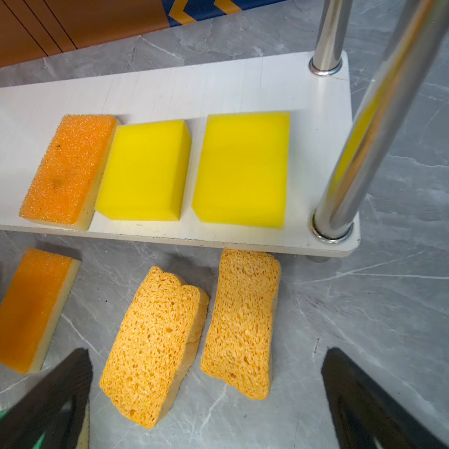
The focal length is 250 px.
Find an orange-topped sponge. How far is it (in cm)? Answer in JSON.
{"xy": [60, 198], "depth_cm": 23.9}
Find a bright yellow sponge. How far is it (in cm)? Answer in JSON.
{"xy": [239, 194], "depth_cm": 18.8}
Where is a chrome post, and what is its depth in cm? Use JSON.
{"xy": [389, 97], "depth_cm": 7.8}
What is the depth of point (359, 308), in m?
0.225
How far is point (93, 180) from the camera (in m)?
0.241
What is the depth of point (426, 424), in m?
0.188
